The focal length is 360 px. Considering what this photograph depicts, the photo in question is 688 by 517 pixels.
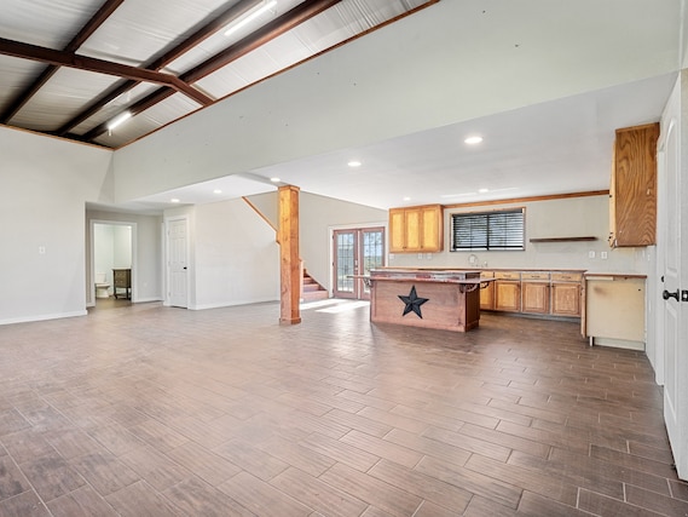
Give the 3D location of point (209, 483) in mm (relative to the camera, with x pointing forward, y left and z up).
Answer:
(1733, 662, -1106)

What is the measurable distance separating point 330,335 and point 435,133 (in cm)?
301

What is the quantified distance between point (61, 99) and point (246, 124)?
4.27 metres

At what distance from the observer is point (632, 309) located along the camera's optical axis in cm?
428

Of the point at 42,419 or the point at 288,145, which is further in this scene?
the point at 288,145

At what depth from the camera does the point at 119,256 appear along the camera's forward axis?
1154 cm

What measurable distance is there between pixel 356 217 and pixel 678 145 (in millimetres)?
7836

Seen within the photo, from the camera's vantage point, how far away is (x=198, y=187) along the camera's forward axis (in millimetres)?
5999

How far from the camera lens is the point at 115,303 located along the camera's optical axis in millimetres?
8946

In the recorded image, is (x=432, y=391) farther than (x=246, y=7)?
No

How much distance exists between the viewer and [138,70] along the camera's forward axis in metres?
5.23

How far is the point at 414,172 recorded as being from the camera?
5032 millimetres

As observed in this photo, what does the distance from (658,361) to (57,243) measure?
8.95 meters

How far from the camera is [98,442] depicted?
6.92ft

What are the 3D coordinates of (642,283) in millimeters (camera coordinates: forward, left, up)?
(4206, -3369, -289)

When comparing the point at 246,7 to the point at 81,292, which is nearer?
the point at 246,7

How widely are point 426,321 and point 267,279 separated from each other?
505 cm

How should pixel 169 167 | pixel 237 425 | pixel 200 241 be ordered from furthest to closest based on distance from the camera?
pixel 200 241
pixel 169 167
pixel 237 425

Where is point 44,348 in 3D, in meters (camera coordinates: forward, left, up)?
(4.37, 3.80, -1.13)

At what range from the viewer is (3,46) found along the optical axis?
4414mm

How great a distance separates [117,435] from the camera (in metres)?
2.20

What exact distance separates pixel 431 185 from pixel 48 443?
18.1 ft

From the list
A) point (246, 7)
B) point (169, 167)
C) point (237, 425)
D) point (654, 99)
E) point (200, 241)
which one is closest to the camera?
point (237, 425)
